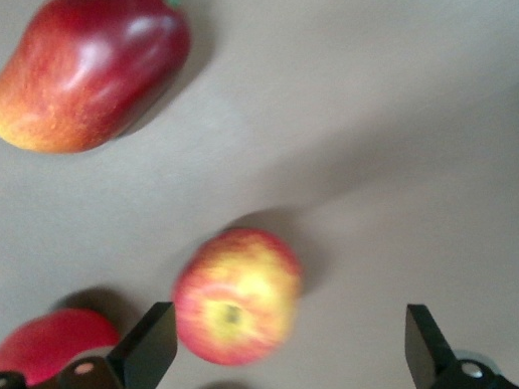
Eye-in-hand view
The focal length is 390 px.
how far should the hand go to the side and up or down to be in front of the mango-like fruit near (85, 67)
Roughly is fine. Don't use digits. left ten centimetres, up eleven centimetres
How far past the fingertips, in the pointing direction, is the apple? Roughly is fine. Don't use digits. four centimetres
Sighting down the gripper, is the apple within 4.1 centimetres of that line? True or false? true
Determine the vertical component, in the gripper camera image, of the plain red round fruit near (50, 344)'s offset from the gripper's pointing line. Roughly is fine. Don't use digits. down four centimetres
Looking at the image, is the plain red round fruit near (50, 344) situated on the gripper's left or right? left
How far must you still advance to be level with the mango-like fruit near (85, 67)? Roughly is fine. Don't use digits. three centimetres
